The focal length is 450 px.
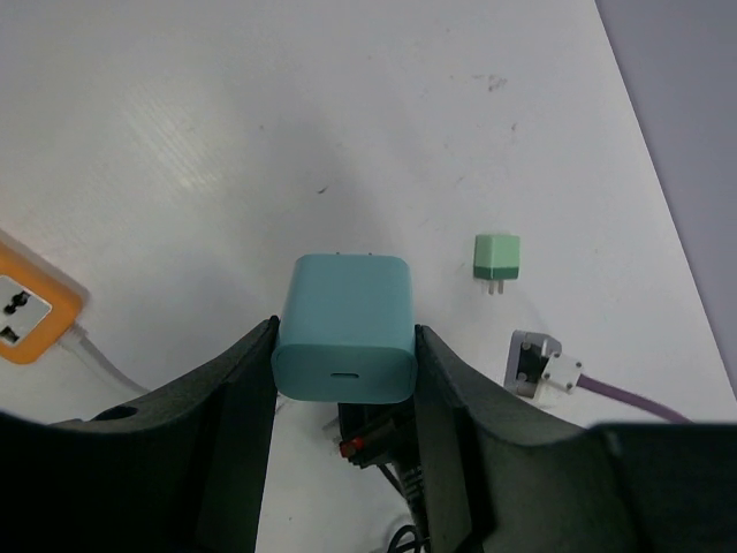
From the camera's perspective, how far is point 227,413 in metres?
0.087

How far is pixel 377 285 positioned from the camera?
0.467 feet

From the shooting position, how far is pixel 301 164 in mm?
372

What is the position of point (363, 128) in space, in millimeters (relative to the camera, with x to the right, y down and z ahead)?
(-3, -132, 393)

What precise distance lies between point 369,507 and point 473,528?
1.391 ft

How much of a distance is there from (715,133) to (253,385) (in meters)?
0.599

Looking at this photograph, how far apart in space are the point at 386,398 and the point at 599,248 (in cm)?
50.8

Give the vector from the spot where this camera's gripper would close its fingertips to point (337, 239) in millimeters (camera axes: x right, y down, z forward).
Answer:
(-19, -53, 247)

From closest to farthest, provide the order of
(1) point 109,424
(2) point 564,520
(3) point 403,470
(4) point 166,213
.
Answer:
(2) point 564,520, (1) point 109,424, (3) point 403,470, (4) point 166,213

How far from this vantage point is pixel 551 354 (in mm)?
272

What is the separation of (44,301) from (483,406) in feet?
0.985

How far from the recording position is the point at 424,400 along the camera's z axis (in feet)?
0.383

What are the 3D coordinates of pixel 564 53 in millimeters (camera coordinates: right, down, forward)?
(215, -245, 485)

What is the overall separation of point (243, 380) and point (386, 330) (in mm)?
44

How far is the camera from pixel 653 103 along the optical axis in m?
0.524

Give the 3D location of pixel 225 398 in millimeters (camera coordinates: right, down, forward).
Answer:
(-27, 23, 85)

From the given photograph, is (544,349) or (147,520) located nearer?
(147,520)

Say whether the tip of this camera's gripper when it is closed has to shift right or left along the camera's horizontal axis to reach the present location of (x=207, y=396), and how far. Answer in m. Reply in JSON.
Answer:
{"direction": "left", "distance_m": 0.024}

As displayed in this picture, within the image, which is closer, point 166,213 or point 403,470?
point 403,470

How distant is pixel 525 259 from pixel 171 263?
1.187 ft

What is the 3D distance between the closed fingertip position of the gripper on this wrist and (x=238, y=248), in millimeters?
235

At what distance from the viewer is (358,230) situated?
1.324ft

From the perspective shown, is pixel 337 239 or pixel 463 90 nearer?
pixel 337 239

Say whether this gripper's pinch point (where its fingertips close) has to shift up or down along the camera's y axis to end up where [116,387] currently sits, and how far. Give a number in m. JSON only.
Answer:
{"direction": "down", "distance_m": 0.063}

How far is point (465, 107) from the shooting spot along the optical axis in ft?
1.436

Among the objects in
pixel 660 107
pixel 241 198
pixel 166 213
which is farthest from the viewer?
pixel 660 107

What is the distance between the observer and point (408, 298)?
0.142m
